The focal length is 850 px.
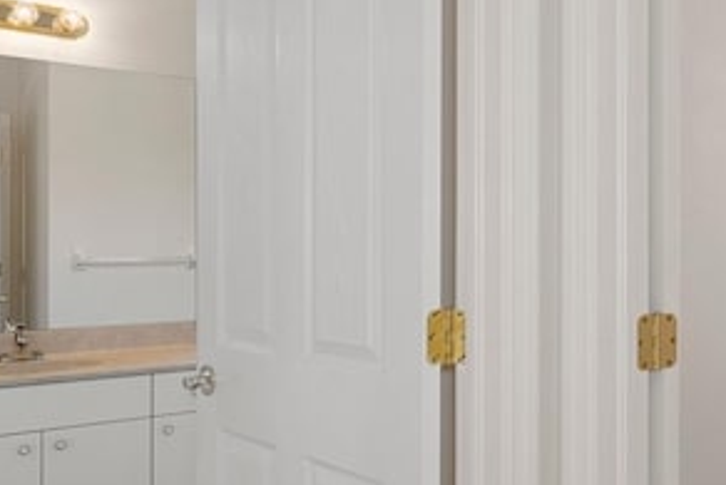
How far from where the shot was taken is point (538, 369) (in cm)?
143

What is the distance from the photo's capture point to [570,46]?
1.41 metres

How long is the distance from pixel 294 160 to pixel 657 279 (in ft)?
2.38

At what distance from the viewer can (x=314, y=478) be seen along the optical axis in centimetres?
167

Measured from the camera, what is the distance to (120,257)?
3746mm

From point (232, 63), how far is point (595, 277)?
96 cm

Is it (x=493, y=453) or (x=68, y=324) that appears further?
(x=68, y=324)

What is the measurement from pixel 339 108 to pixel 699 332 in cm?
231

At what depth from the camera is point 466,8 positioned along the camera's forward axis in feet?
4.66

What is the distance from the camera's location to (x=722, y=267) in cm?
340

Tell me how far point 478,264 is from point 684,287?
217cm

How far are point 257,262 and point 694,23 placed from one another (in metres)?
2.29

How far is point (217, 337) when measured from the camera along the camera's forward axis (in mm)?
2002

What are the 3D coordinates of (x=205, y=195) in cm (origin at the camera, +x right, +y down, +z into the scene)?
(-35, -11, 205)

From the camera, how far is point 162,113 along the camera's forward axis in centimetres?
380

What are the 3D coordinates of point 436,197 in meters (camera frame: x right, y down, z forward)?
(0.12, -0.07, 1.39)

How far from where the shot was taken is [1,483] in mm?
3080

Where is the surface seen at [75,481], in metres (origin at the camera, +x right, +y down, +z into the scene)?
(-0.95, 0.81, 3.19)

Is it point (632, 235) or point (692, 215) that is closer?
point (632, 235)

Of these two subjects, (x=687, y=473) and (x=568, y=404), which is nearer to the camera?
(x=568, y=404)

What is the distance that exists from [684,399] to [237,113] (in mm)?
2231
